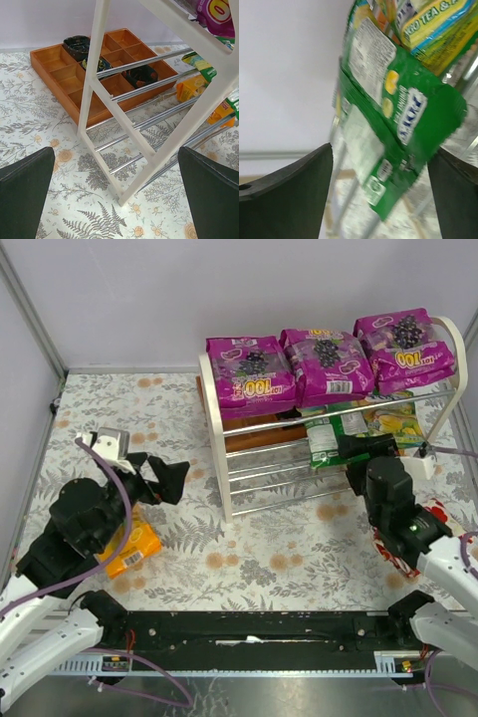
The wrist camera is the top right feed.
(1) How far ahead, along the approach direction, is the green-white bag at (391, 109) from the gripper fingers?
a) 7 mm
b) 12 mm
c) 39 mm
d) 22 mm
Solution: d
